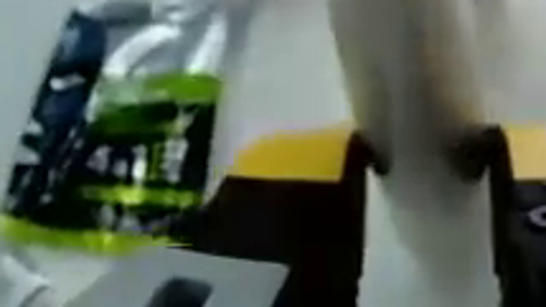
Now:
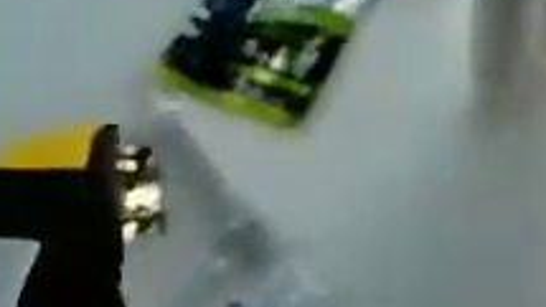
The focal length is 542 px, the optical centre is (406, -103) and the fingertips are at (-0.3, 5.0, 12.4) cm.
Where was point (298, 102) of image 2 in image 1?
[182, 218]
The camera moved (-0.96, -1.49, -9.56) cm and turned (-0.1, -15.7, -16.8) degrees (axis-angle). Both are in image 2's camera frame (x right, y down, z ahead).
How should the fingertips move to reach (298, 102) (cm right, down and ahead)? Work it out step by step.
Same point in image 1: (182, 218)
Lens distortion: too large to triangulate
Estimated depth: about 29.2 cm
Right of the camera: about -6.2 cm
Down from the camera: about 11.8 cm
Offset = (right, down, depth) - fingertips = (-6.2, 11.8, 29.2) - (-0.3, 5.0, 12.4) = (-5.9, 6.8, 16.8) cm
Between the fingers? no
